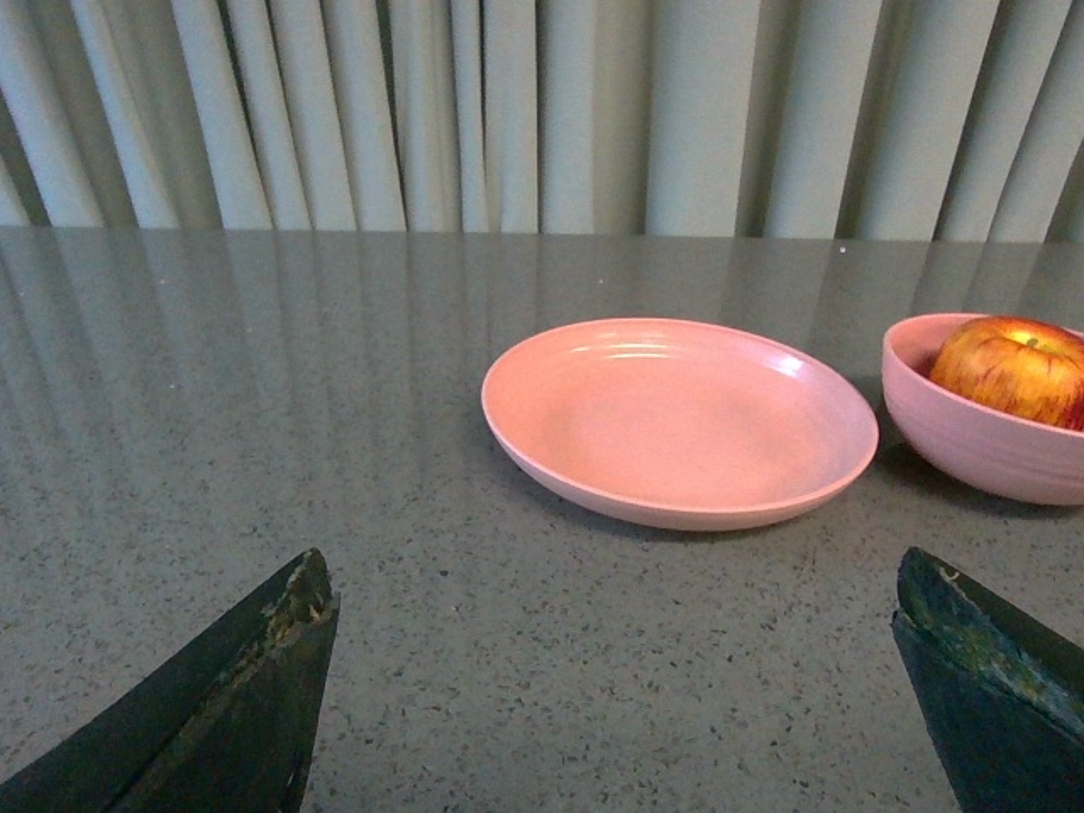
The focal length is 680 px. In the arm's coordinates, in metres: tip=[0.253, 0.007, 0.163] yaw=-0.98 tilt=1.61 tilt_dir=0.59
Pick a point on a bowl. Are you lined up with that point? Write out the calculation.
Bowl: pixel (1006, 456)
Spot straight below the gripper: below the picture
Gap right in the picture ≈ 0.188 m
Gap up in the picture ≈ 0.157 m
Picture right, in the arm's axes = (cos(yaw), sin(yaw)) = (cos(-0.98), sin(-0.98)) = (0.557, -0.830)
Picture up, in the arm's axes = (-sin(yaw), cos(yaw)) = (0.830, 0.557)
Move = gap right * picture right + gap up * picture up = 0.188 * (0.557, -0.830) + 0.157 * (0.830, 0.557) = (0.235, -0.069) m
Target = tip + move = (0.253, 0.007) + (0.235, -0.069) = (0.488, -0.062) m
Length of the move = sqrt(0.235^2 + (-0.069)^2) = 0.245 m
Lined up (within 0.02 m)? 0.245 >= 0.02, so no
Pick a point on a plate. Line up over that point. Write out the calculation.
Plate: pixel (680, 424)
Spot straight below the gripper: below the picture
Gap right in the picture ≈ 0.071 m
Gap up in the picture ≈ 0.237 m
Picture right, in the arm's axes = (cos(yaw), sin(yaw)) = (cos(-0.98), sin(-0.98)) = (0.557, -0.830)
Picture up, in the arm's axes = (-sin(yaw), cos(yaw)) = (0.830, 0.557)
Move = gap right * picture right + gap up * picture up = 0.071 * (0.557, -0.830) + 0.237 * (0.830, 0.557) = (0.236, 0.073) m
Target = tip + move = (0.253, 0.007) + (0.236, 0.073) = (0.489, 0.080) m
Length of the move = sqrt(0.236^2 + 0.073^2) = 0.247 m
Lined up before the move (within 0.02 m)? 0.247 >= 0.02, so no
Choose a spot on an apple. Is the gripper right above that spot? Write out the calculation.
Apple: pixel (1018, 365)
Spot straight below the gripper: below the picture
Gap right in the picture ≈ 0.215 m
Gap up in the picture ≈ 0.202 m
Picture right, in the arm's axes = (cos(yaw), sin(yaw)) = (cos(-0.98), sin(-0.98)) = (0.557, -0.830)
Picture up, in the arm's axes = (-sin(yaw), cos(yaw)) = (0.830, 0.557)
Move = gap right * picture right + gap up * picture up = 0.215 * (0.557, -0.830) + 0.202 * (0.830, 0.557) = (0.287, -0.066) m
Target = tip + move = (0.253, 0.007) + (0.287, -0.066) = (0.540, -0.059) m
Length of the move = sqrt(0.287^2 + (-0.066)^2) = 0.294 m
Lined up (within 0.02 m)? 0.294 >= 0.02, so no
